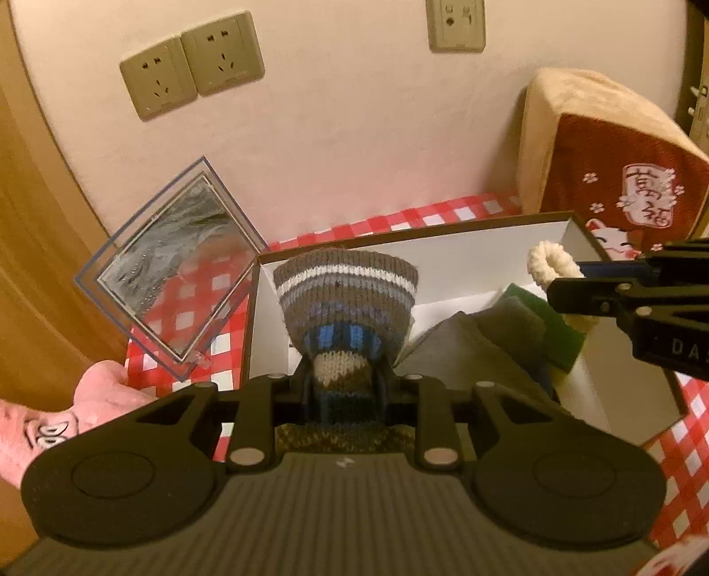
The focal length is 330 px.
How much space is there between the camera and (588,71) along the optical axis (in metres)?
0.30

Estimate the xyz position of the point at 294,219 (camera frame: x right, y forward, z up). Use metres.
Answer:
(-0.074, 0.486, 0.094)

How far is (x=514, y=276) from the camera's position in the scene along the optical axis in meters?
0.36

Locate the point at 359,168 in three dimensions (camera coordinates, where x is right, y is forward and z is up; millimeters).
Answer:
(21, 450, 160)

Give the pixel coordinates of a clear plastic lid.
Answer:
(172, 265)

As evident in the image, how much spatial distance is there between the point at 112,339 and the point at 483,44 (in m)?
0.65

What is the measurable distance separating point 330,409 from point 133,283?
0.29 metres

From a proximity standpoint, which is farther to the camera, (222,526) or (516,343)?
(516,343)

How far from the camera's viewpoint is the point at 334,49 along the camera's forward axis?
32.5cm

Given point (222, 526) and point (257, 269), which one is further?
point (257, 269)

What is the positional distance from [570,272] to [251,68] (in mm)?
378

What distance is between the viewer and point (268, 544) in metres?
0.04

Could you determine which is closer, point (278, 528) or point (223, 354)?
point (278, 528)

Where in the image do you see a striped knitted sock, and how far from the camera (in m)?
(345, 301), 0.138 m

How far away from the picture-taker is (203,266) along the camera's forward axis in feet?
1.23

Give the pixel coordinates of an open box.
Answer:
(398,237)

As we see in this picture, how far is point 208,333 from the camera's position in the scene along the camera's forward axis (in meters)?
0.38

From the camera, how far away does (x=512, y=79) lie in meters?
0.38

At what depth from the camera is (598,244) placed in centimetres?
25.7

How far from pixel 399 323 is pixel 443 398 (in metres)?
0.06
